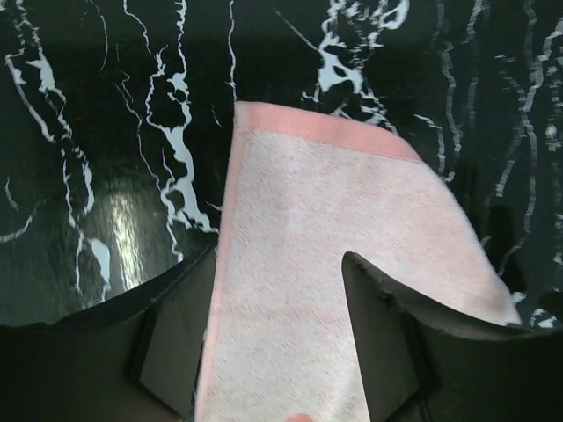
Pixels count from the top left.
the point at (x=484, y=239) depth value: 25.4 centimeters.
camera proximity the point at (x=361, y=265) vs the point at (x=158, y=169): The point at (x=361, y=265).
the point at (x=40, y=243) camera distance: 18.7 centimeters.
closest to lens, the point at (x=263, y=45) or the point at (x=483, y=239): The point at (x=263, y=45).
